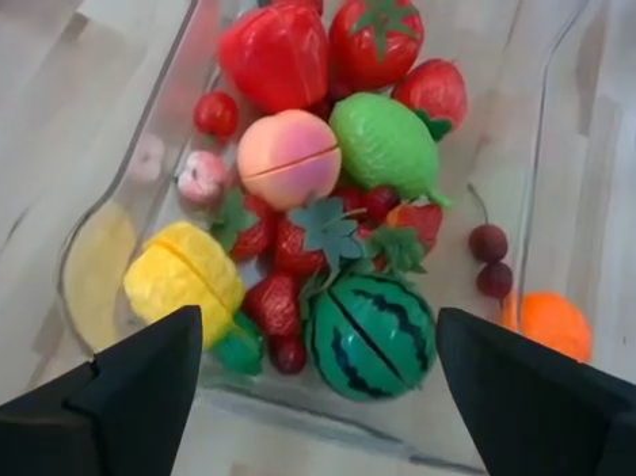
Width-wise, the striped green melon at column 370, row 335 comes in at 6 cm.
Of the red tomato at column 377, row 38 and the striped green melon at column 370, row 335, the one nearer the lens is the striped green melon.
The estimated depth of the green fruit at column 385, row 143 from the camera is 23 cm.
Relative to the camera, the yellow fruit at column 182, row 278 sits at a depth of 18 cm.
